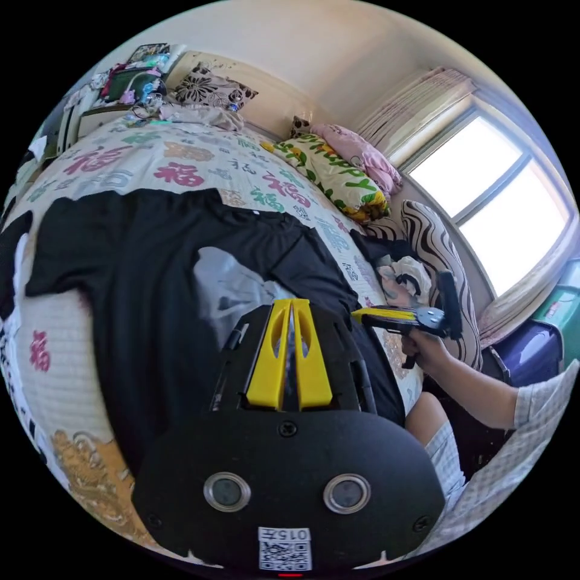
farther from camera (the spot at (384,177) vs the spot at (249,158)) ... The spot at (384,177)
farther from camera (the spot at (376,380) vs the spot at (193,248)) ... The spot at (376,380)
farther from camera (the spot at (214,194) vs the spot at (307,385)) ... The spot at (214,194)
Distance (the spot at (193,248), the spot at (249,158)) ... 582mm
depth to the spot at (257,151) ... 658mm
